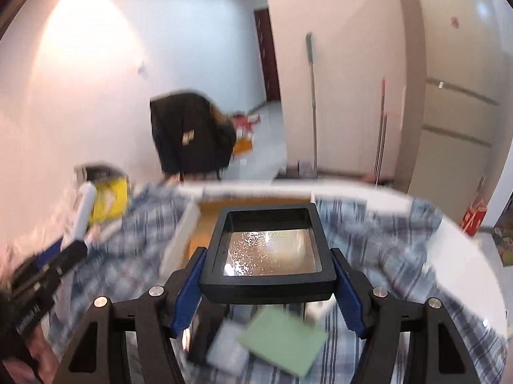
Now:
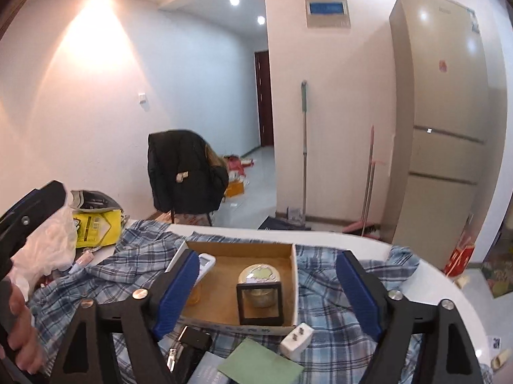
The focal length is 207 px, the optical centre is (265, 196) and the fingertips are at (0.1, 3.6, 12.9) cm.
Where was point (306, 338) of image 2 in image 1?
[330, 301]
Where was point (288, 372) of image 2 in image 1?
[313, 340]
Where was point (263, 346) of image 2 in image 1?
[284, 313]
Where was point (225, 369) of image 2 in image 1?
[245, 341]
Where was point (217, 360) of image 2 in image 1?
[236, 332]
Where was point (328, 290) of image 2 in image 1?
[351, 245]
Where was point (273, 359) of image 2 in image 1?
[295, 327]
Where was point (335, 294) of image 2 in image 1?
[358, 249]
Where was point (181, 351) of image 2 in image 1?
[197, 326]
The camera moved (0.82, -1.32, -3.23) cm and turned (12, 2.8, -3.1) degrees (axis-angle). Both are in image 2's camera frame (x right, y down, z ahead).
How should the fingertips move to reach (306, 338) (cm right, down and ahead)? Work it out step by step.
In image 1: (330, 301)
Lens distortion: too large to triangulate
Depth: about 21.8 cm
Right of the camera: about 5.3 cm
Down from the camera: about 18.3 cm
From the fingertips = (right, down, depth) - fingertips = (5.3, 18.3, 21.8) - (0.1, 3.6, 12.9) = (5.2, 14.7, 8.9) cm
Would closing now pinch that exact spot? no
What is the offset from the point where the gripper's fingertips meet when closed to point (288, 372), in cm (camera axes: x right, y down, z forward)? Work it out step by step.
In image 1: (313, 340)
Lens distortion: too large to triangulate
Depth: about 20.0 cm
Right of the camera: about 3.1 cm
Down from the camera: about 23.4 cm
From the fingertips = (right, down, depth) - fingertips = (3.1, 23.4, 20.0) - (0.1, 3.6, 12.9) = (3.0, 19.8, 7.1) cm
Would closing now pinch that exact spot? no
